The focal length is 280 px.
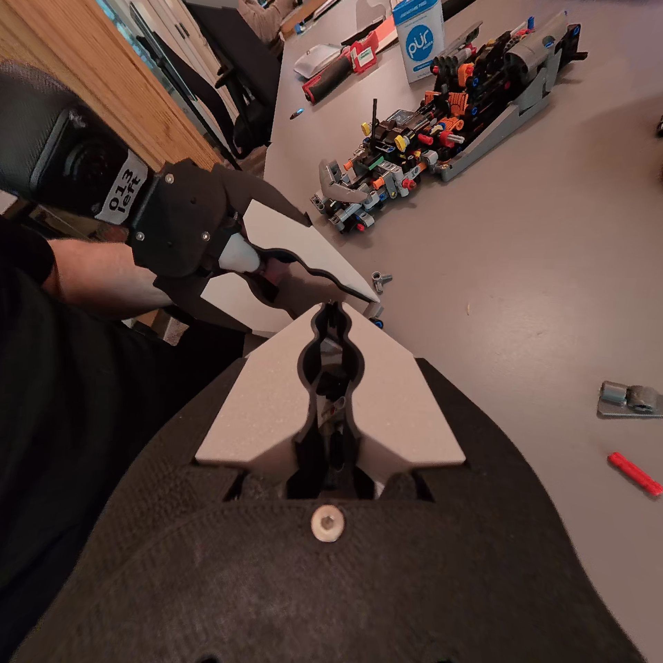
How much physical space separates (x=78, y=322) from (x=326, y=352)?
213 mm

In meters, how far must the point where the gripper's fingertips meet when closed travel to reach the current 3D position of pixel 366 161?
0.179

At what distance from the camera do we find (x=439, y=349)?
169mm

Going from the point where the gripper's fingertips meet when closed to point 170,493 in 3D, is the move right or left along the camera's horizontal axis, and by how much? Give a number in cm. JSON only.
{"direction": "left", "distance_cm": 3.4}

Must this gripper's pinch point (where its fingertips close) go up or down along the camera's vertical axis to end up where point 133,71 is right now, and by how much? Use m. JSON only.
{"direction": "up", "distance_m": 0.404}

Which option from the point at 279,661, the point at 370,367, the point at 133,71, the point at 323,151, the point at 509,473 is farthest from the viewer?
the point at 133,71

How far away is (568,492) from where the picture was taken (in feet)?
0.369

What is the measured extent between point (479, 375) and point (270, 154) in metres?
0.529

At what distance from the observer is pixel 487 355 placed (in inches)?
6.06

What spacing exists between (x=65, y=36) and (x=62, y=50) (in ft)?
0.059

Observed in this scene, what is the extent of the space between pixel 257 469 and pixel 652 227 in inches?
8.75

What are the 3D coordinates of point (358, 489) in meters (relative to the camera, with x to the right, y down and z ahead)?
(0.014, 0.085, 0.150)

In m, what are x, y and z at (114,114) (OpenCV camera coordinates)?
(-0.318, -0.319, 0.408)

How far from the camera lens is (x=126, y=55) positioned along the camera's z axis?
0.450 metres

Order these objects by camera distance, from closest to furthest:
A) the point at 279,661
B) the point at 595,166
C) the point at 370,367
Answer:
the point at 279,661 → the point at 370,367 → the point at 595,166

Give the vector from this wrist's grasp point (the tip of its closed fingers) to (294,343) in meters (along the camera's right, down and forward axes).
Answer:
(-0.014, 0.019, -0.052)

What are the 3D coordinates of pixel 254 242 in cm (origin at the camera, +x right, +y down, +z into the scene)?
(-4.8, -5.6, 17.5)

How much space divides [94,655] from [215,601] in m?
0.015

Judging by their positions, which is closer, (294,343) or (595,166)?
(294,343)

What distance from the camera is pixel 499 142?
0.772 ft

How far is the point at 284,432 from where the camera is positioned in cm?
6.9

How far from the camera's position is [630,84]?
20.1 centimetres

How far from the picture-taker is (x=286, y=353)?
96 mm

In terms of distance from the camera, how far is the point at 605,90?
20.9 cm

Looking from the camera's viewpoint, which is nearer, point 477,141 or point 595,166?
point 595,166

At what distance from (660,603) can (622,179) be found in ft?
0.682

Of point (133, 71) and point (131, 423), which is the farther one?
point (133, 71)
